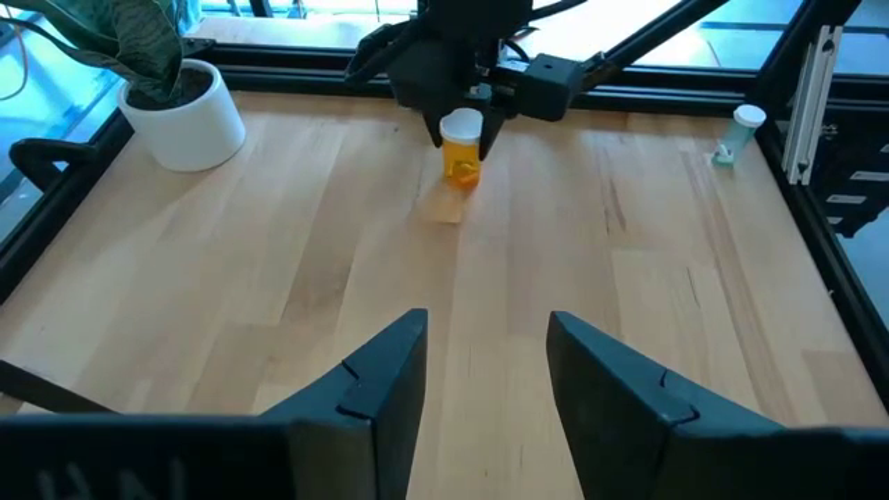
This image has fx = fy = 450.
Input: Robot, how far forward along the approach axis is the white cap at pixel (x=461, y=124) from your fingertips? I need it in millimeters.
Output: 334
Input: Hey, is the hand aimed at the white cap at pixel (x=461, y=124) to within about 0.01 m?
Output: nope
